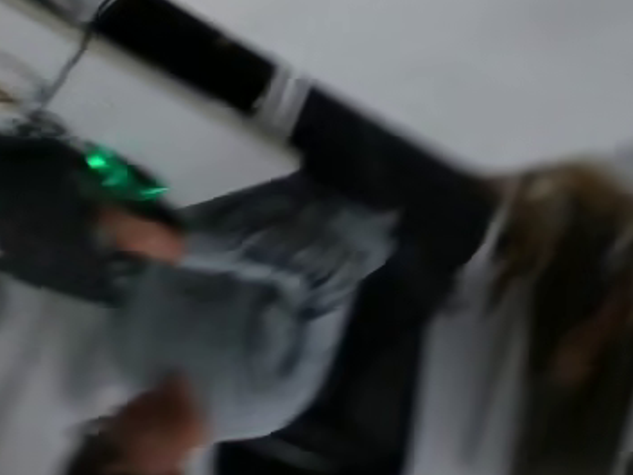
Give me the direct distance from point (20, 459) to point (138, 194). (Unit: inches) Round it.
Roughly 71 in in a straight line.
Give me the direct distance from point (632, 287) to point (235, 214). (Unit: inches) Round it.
Roughly 40 in in a straight line.
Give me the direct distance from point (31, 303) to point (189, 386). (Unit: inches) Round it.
Roughly 59 in in a straight line.
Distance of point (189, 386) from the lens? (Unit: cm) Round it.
198 cm.
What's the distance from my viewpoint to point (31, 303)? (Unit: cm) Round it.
It's 333 cm away.
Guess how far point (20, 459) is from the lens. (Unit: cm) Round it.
Around 331 cm.
